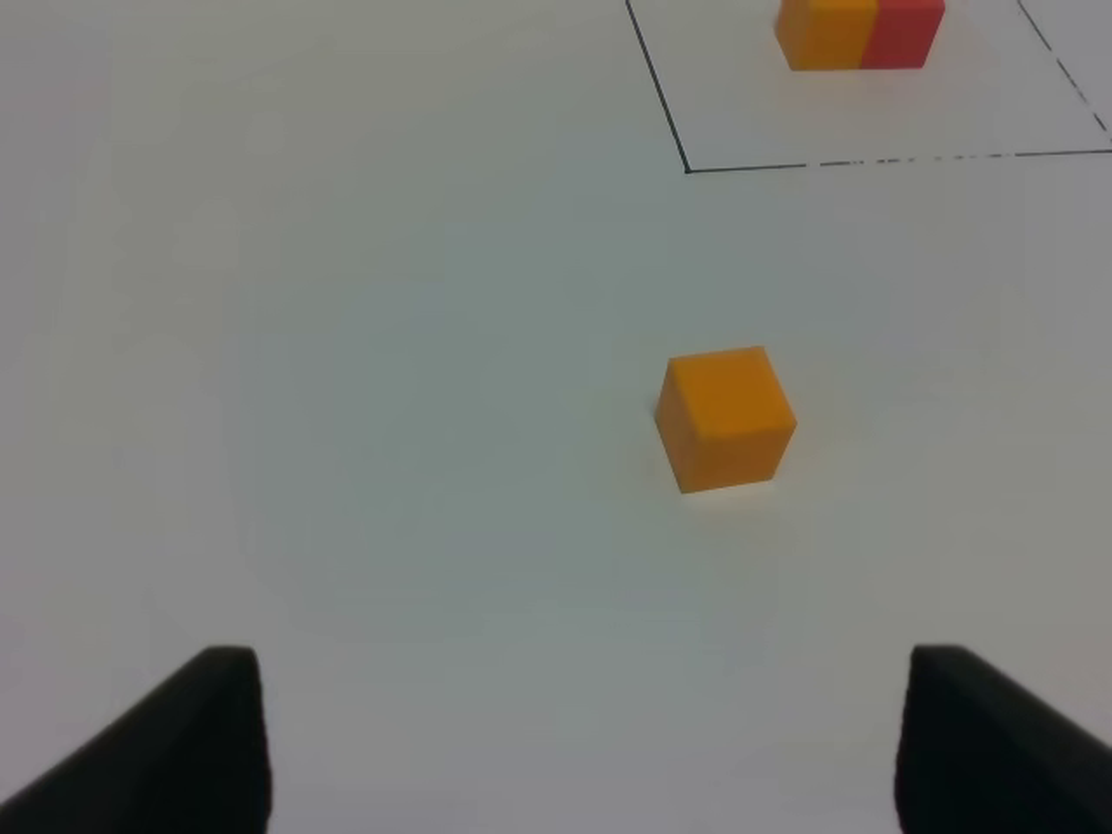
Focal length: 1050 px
how wide the orange cube is (millimetres)? That'd be about 46 mm.
Seen from the camera, which is farther off, the orange cube or the white table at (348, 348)? Probably the white table.
